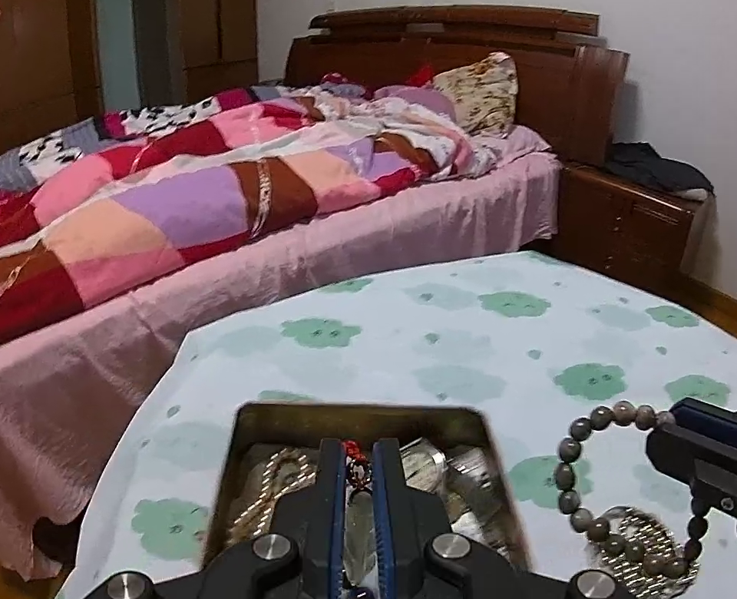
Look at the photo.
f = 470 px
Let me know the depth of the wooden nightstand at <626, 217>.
146.2 centimetres.

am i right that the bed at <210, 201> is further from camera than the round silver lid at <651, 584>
Yes.

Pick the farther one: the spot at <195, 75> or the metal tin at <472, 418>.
The spot at <195, 75>.

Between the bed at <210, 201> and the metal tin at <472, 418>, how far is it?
77.2 centimetres.

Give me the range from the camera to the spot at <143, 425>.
31.5 centimetres.

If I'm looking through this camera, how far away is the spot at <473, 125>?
166.2 centimetres.

